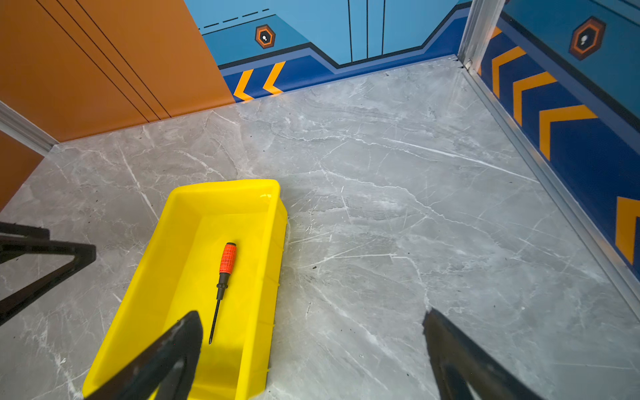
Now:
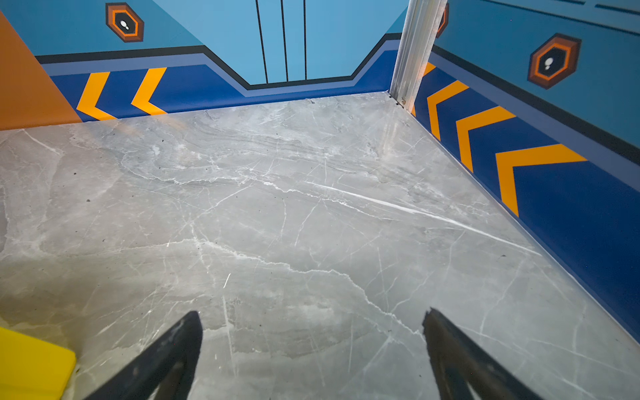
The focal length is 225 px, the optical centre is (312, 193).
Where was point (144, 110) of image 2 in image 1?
[269, 91]
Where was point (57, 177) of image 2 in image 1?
[243, 138]
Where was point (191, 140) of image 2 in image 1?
[306, 112]
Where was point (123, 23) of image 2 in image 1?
[264, 37]
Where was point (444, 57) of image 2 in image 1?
[509, 23]
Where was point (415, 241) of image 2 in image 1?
[451, 173]
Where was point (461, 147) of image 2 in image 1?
[515, 104]
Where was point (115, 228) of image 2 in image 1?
[282, 164]
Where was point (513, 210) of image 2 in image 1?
[545, 154]
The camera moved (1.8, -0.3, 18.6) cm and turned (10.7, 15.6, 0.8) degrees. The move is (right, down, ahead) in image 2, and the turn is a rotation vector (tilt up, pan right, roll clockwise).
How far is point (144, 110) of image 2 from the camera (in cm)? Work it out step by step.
Same point in image 1: (269, 91)
Lens distortion: small, but non-square pixels can throw off triangulation
Depth ~ 39.9 cm
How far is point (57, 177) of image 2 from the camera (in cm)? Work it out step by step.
Same point in image 1: (243, 138)
Lens distortion: small
Corrected for the turn = (243, 138) rotated by (-10.7, -15.6, -0.8) degrees = (171, 179)
Parallax in x = 171 - 57 = 114 px
Pixels from centre = 171 - 312 = -141 px
Depth = (focal length * move right - pixels from centre * move ahead) / parallax = (225 * 1.8 - (-141) * 18.6) / 114 = (405 - (-2622.6)) / 114 = 3027.6 / 114 = 26.6 cm
